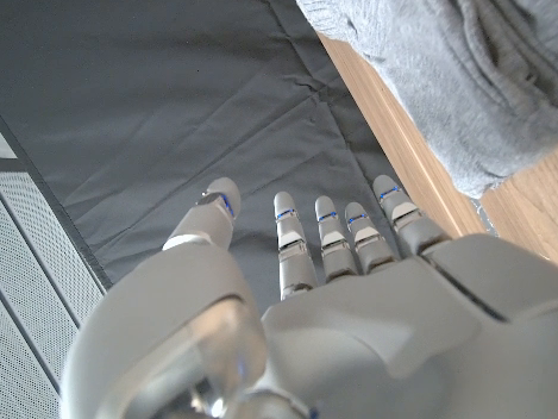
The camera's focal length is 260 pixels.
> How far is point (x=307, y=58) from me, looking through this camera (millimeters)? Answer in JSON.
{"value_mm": 557}
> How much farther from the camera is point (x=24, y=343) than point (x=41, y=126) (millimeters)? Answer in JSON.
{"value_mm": 401}
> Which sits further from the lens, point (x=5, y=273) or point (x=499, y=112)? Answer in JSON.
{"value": "point (x=5, y=273)"}
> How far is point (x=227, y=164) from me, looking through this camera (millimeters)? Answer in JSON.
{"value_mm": 642}
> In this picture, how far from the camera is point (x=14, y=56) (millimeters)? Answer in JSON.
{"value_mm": 724}
